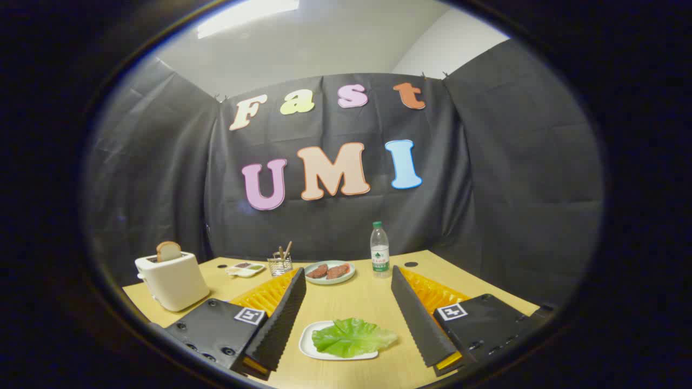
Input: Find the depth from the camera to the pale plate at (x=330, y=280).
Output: Depth: 55.1 centimeters.
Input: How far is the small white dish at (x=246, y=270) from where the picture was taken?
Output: Close to 63.8 centimeters.
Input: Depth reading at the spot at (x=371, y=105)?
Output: About 98.9 centimeters from the camera.
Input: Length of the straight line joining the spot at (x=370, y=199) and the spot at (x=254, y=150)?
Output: Straight line: 80.6 centimeters.
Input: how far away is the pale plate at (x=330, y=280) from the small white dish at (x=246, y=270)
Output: 40.6 centimeters or so.
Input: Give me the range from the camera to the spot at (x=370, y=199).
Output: About 95.7 centimeters.
